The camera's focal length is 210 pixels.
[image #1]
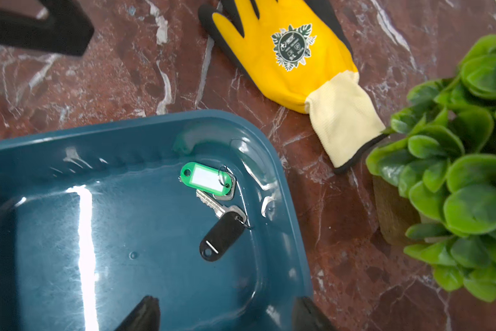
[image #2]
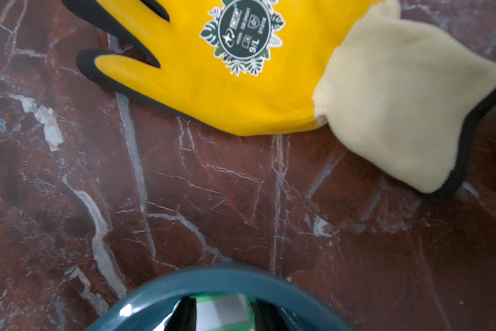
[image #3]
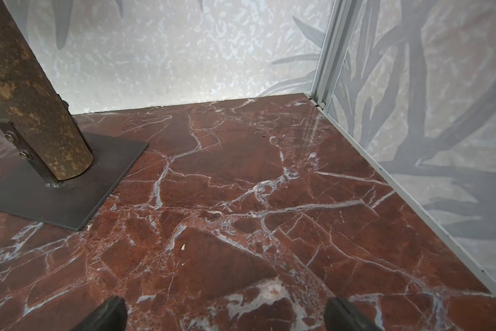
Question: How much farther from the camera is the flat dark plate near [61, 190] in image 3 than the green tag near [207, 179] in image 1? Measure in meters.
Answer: 0.052

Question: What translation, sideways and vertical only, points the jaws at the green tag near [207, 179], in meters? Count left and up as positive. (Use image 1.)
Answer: 0.018, 0.004

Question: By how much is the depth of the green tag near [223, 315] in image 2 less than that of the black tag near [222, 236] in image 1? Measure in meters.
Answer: 0.077

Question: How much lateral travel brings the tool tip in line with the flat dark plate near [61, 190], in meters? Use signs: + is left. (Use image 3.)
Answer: 0.194

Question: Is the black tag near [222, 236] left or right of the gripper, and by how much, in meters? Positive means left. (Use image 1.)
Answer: 0.004

